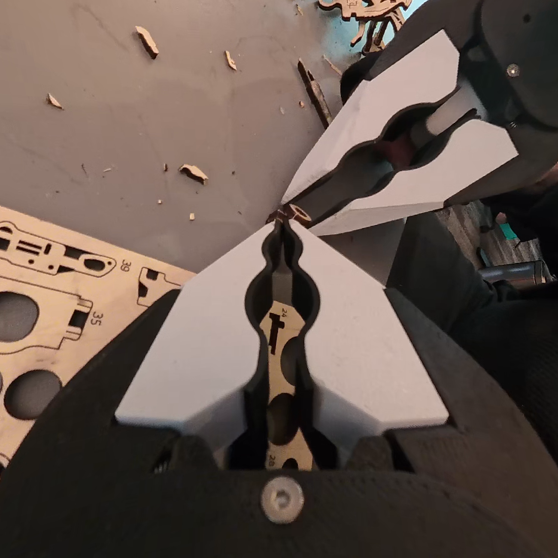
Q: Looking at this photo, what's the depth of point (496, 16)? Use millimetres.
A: 142 mm.
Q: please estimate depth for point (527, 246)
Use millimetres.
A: 3146 mm.
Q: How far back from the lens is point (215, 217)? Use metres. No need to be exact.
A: 0.15 m.
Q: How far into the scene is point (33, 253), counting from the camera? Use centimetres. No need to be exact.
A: 10 cm.
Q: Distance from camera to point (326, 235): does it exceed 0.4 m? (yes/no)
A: No.
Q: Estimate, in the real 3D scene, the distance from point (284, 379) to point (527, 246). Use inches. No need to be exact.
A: 149 in.
